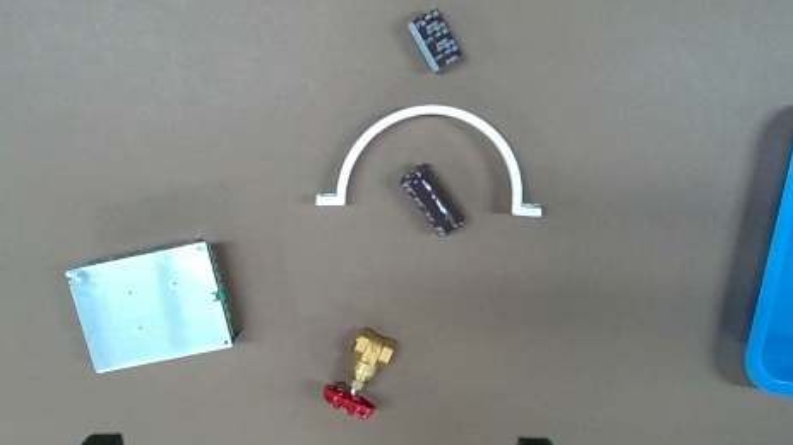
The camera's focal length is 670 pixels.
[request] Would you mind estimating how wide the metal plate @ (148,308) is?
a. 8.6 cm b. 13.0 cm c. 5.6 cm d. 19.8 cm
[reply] b.
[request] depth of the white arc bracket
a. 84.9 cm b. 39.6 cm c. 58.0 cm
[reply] c.
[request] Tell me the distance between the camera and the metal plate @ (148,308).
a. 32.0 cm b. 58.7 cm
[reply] b.
